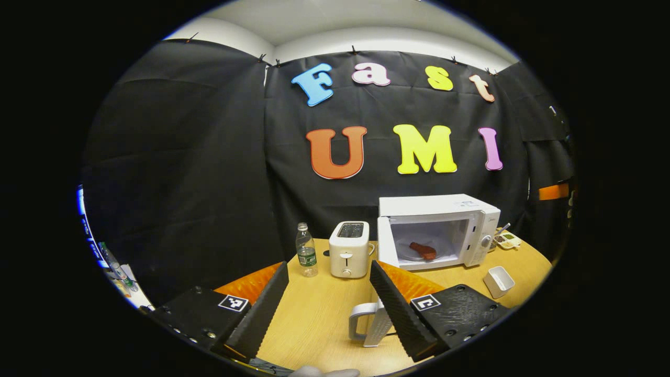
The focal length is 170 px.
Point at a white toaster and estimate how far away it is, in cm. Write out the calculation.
Position in the image: (349, 237)
Edge pixels: (329, 249), (368, 249)
Apparent size = 368 - 329 = 39 px
Physical size: about 10.9 cm
Depth = focal length * physical size / apparent size = 170 * 10.9 / 39 = 47.5 cm
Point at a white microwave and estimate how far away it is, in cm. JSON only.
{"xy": [412, 218], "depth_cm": 39.0}
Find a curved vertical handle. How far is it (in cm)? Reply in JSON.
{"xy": [364, 309], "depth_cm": 15.0}
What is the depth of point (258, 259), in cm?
72.7
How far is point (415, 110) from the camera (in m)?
0.702
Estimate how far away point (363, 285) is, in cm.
42.3
